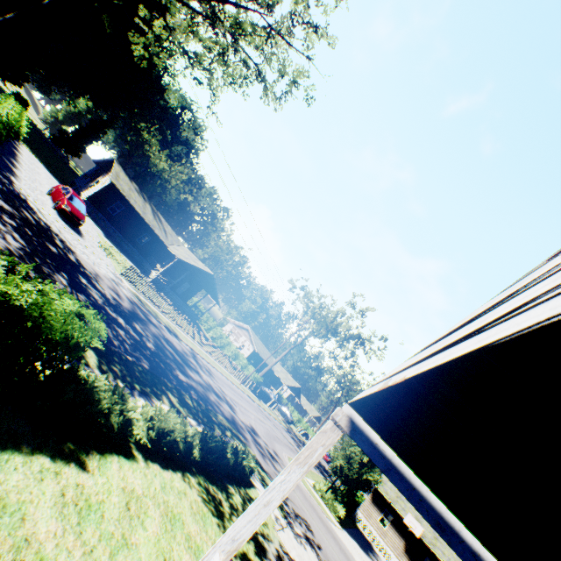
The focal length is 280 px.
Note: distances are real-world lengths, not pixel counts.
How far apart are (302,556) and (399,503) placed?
2851 centimetres

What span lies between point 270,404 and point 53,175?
137 feet

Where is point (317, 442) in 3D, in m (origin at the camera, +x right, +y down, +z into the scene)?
(0.52, 2.25, 3.91)

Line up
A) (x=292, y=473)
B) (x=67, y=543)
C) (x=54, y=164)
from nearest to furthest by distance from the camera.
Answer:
(x=292, y=473)
(x=67, y=543)
(x=54, y=164)

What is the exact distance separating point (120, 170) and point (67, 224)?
61.8ft

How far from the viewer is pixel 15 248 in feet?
32.8

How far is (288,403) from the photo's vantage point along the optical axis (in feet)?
237

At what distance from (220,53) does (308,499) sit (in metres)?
30.6

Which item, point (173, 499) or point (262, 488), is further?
point (262, 488)

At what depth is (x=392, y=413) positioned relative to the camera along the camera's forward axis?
2.40 meters

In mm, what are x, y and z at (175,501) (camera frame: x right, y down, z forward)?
(-2671, 5644, 7152)

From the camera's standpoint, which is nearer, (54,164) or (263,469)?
(263,469)

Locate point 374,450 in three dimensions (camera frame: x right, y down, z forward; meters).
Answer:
(1.31, 2.37, 3.90)

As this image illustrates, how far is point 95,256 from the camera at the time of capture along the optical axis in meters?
19.5

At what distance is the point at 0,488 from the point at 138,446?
383 cm

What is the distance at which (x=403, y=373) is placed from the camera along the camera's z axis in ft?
6.00

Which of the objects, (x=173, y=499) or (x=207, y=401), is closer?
(x=173, y=499)

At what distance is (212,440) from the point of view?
10.1 metres

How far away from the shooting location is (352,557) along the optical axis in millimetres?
18547

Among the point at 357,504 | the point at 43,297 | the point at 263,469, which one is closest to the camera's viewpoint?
the point at 43,297

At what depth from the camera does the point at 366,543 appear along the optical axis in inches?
1112

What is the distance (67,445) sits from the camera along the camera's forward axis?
5.57m

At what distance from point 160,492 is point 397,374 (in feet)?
25.3
